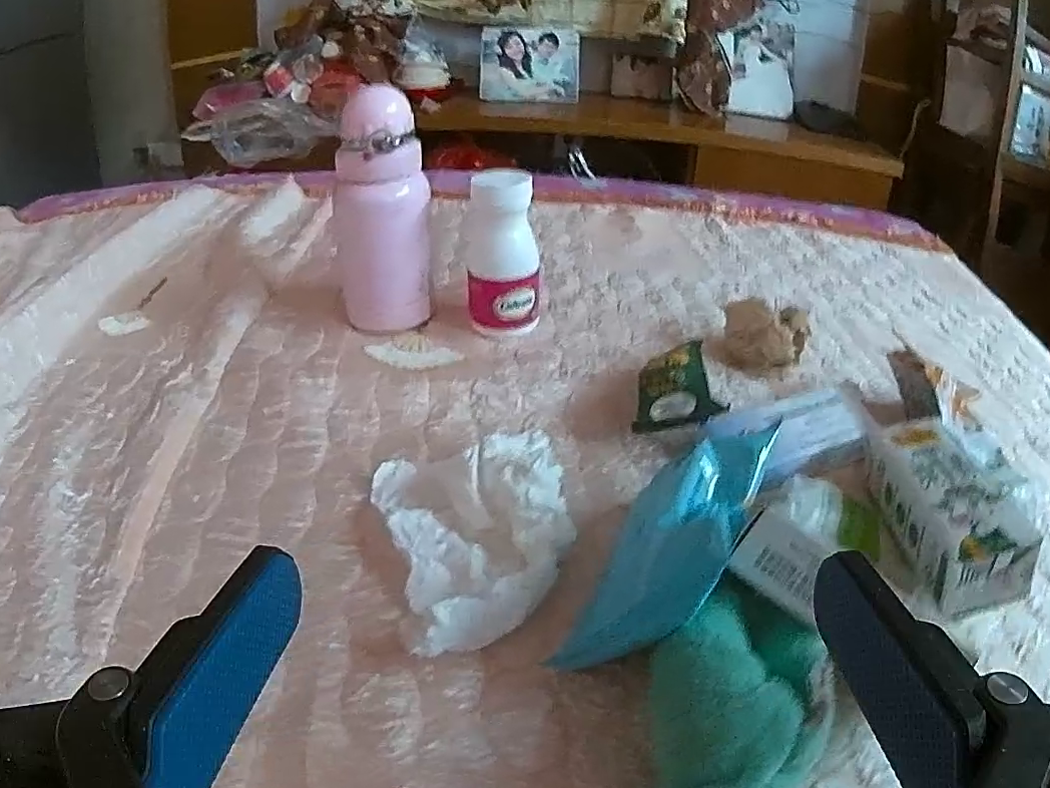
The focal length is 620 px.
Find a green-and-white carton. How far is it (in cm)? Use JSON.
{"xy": [953, 521], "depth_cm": 21.2}
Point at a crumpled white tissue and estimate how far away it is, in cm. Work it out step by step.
Position in the image: (482, 536)
Edge pixels: (404, 561), (573, 520)
Size in the image = sqrt((573 - 404)^2 + (561 - 520)^2) = 174 px
Physical size ≈ 7.3 cm
Depth = focal length * physical size / size in the image = 620 * 7.3 / 174 = 26.0 cm
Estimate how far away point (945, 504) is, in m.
0.22
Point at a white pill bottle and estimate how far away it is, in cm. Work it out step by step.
Position in the image: (504, 256)
Edge pixels: (503, 169), (503, 333)
Size in the image = 333 - 169 = 164 px
Physical size ≈ 10.7 cm
Depth = focal length * physical size / size in the image = 620 * 10.7 / 164 = 40.5 cm
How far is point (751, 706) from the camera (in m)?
0.16
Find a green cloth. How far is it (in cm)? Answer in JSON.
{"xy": [727, 722], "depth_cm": 15.8}
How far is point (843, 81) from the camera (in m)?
1.46
